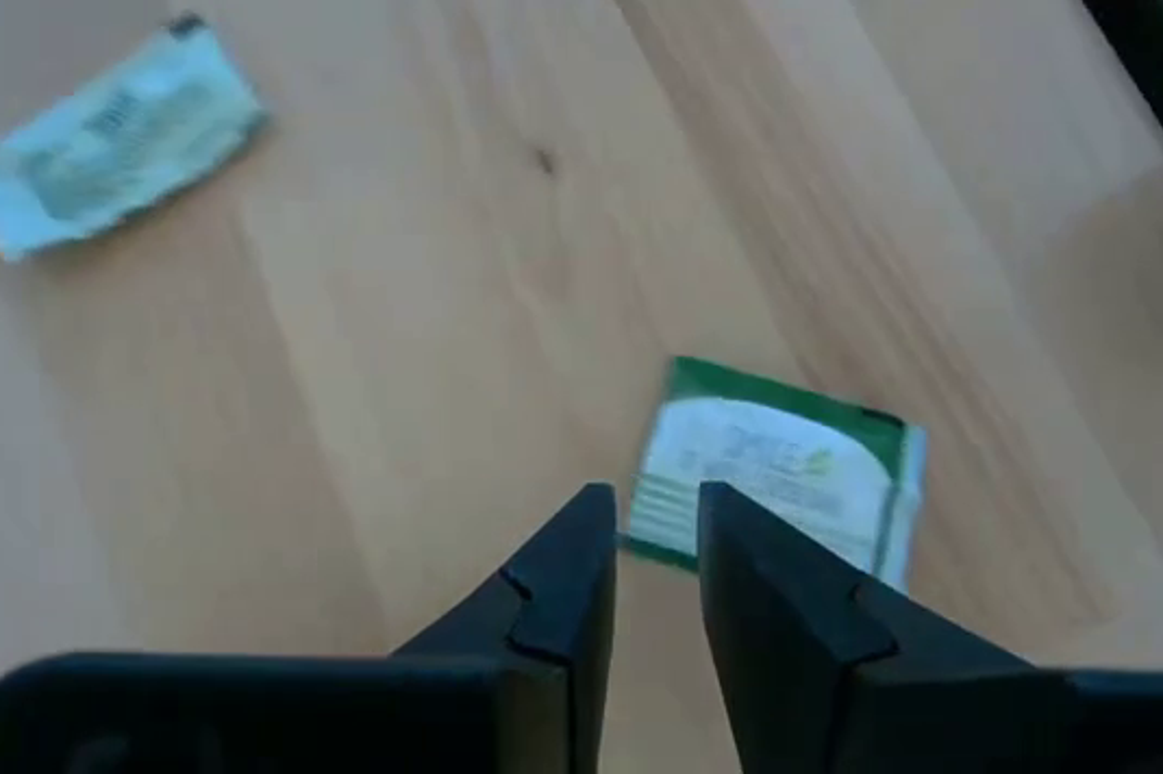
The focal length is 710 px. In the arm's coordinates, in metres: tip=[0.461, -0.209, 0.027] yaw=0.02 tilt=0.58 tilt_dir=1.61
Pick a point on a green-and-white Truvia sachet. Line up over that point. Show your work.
Green-and-white Truvia sachet: pixel (818, 455)
Where the gripper would land: (621, 521)
Offset right in the picture ≈ 0.040 m
Offset up in the picture ≈ 0.012 m
Picture right, in the arm's axes = (cos(yaw), sin(yaw)) = (cos(0.02), sin(0.02)) = (1.000, 0.020)
Picture up, in the arm's axes = (-sin(yaw), cos(yaw)) = (-0.020, 1.000)
Move = offset right × picture right + offset up × picture up = 0.040 × (1.000, 0.020) + 0.012 × (-0.020, 1.000) = (0.040, 0.013) m
Goal = tip + move = (0.461, -0.209) + (0.040, 0.013) = (0.501, -0.196) m
Distance to move = √(0.040² + 0.013²) = 0.042 m
Lined up before the move (within 0.02 m)? 0.042 ≥ 0.02, so no
